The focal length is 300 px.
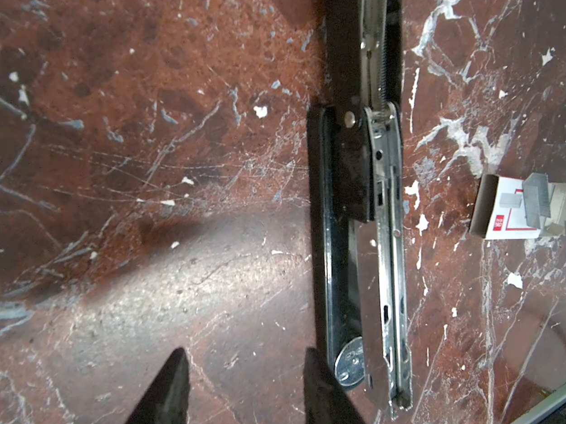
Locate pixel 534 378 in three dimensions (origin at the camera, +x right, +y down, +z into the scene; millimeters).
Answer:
(240, 150, 341)

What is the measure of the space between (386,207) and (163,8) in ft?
0.384

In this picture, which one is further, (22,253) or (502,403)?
(502,403)

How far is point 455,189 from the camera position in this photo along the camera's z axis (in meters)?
0.211

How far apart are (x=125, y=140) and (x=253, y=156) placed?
0.053 m

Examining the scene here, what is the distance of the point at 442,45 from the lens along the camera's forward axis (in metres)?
0.175

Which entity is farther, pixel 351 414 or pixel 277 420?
pixel 277 420

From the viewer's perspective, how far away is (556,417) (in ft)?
1.211

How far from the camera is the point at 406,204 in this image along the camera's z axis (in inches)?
7.51

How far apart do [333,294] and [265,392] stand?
62mm

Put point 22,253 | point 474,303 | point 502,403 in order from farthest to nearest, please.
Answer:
point 502,403 > point 474,303 > point 22,253

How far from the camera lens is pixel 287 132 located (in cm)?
14.0

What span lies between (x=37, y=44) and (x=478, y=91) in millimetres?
227

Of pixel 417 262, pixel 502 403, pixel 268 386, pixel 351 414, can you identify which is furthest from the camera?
pixel 502 403

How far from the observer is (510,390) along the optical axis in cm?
32.1

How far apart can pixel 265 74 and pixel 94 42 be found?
0.066 meters

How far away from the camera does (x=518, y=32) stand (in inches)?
8.11

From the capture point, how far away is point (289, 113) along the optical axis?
138 millimetres

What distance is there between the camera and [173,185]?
11.9 cm

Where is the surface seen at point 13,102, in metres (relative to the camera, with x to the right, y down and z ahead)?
(-0.087, -0.033, 0.086)

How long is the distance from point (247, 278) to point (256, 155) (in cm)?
5.5

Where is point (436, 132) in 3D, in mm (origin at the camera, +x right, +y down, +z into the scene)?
(88, -44, 190)

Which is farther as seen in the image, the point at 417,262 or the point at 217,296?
the point at 417,262
